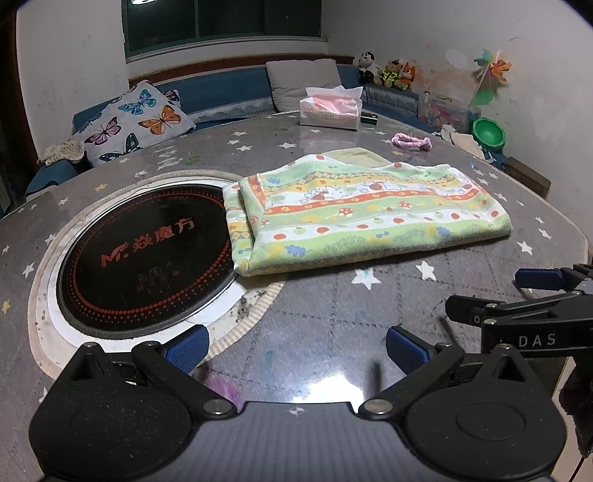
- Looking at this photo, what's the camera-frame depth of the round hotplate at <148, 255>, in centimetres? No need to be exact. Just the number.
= 24
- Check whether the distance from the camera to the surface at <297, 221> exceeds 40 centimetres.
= no
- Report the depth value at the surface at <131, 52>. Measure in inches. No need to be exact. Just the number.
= 60
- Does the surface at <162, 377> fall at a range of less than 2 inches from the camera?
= no
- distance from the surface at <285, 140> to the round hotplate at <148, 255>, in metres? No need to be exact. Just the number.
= 0.32
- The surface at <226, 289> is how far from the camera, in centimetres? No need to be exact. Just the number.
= 21
